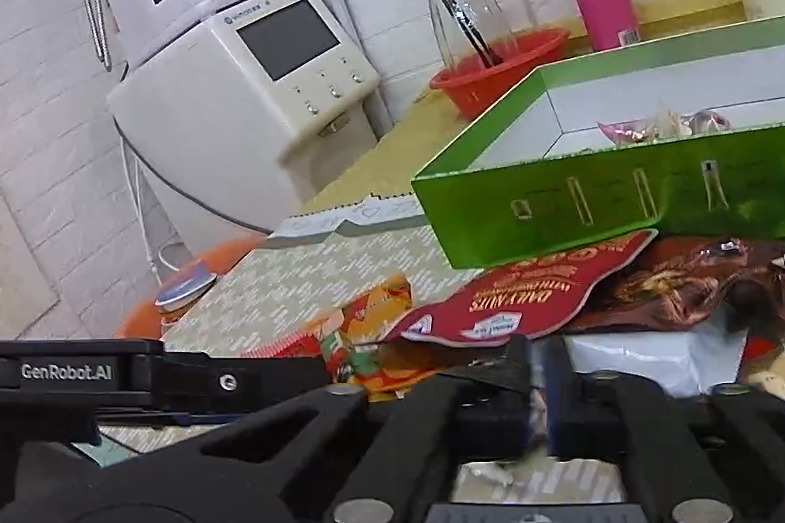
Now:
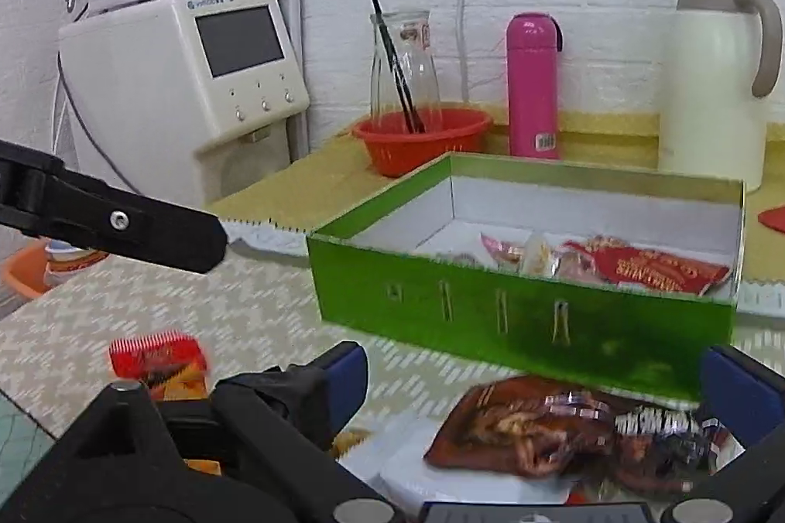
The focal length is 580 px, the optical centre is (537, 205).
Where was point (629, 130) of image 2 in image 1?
[709, 3]
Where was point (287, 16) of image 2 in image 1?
[330, 3]
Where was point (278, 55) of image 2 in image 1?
[333, 41]
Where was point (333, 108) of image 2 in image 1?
[406, 76]
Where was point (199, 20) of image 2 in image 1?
[242, 32]
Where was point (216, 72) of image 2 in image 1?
[275, 75]
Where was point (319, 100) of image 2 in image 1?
[389, 73]
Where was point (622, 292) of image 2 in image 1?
[772, 127]
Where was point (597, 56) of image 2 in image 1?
out of view
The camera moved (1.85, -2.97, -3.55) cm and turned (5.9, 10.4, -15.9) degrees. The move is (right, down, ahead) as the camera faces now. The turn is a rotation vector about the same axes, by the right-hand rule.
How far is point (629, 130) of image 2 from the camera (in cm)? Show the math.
In image 1: (709, 3)
Lens distortion: too large to triangulate
Depth by eye ≈ 75.5 cm
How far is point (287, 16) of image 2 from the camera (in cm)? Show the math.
In image 1: (330, 3)
Lens distortion: too large to triangulate
Depth by eye ≈ 84.4 cm
